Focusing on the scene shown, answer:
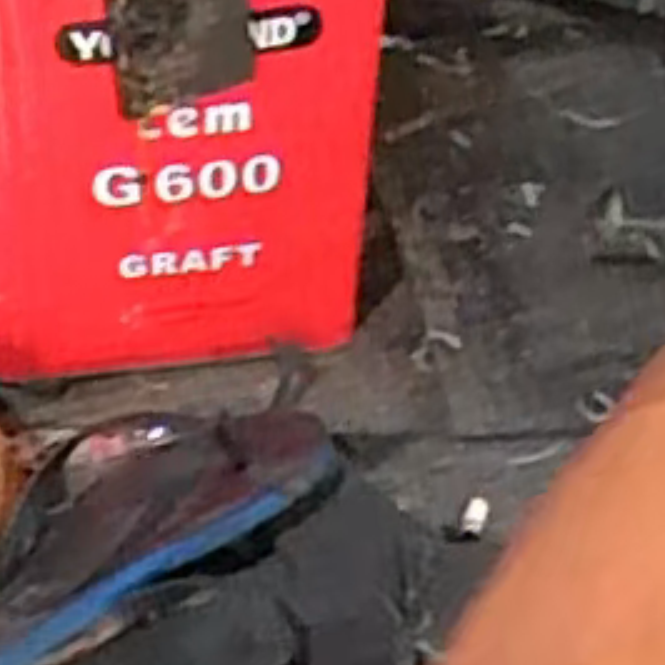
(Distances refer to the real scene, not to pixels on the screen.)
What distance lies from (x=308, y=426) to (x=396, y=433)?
0.06 metres

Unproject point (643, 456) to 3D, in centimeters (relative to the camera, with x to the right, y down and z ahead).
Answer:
(8.7, 3.4, 42.6)

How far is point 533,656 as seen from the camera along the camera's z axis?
38.8cm

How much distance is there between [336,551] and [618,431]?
336 millimetres

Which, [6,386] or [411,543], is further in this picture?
[6,386]

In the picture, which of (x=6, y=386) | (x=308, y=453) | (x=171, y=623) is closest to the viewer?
(x=171, y=623)

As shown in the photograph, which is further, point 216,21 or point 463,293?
point 463,293

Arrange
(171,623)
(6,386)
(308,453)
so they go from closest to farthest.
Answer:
1. (171,623)
2. (308,453)
3. (6,386)

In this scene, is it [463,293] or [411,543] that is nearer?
[411,543]

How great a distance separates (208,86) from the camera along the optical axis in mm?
748

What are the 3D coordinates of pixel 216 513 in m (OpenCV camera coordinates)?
(-0.057, 0.088, 0.716)

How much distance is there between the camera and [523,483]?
0.82m

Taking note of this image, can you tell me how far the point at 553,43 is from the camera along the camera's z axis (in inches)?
41.12

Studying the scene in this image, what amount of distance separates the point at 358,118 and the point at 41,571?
300 millimetres

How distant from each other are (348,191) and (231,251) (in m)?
0.08

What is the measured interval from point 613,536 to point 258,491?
0.34 meters

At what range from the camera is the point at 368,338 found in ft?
2.92

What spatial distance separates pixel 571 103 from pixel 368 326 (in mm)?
221

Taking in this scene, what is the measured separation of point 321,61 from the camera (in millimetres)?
766

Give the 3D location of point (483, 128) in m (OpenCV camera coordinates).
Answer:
(0.099, -0.135, 0.965)

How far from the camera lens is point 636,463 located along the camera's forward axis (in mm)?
426

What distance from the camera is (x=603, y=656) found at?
0.39 m

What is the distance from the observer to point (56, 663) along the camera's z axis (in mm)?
686
